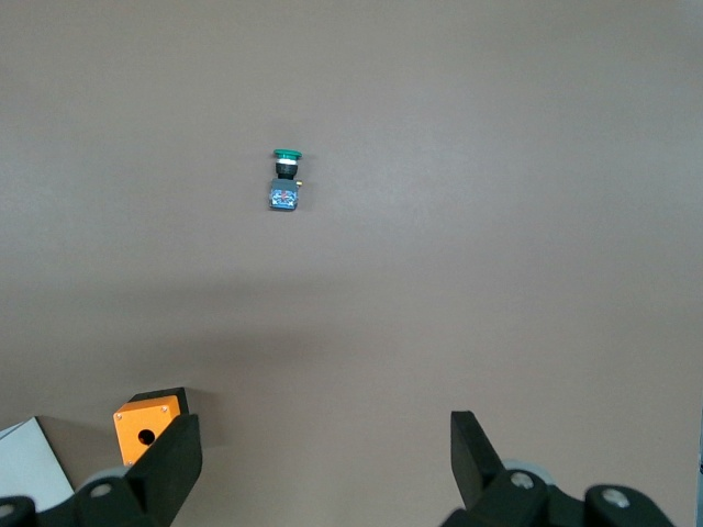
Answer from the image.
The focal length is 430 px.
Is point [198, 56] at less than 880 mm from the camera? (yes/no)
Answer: Yes.
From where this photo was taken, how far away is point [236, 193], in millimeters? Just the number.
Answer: 589
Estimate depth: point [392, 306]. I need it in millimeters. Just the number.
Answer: 620
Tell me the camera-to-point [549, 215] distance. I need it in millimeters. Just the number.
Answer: 619
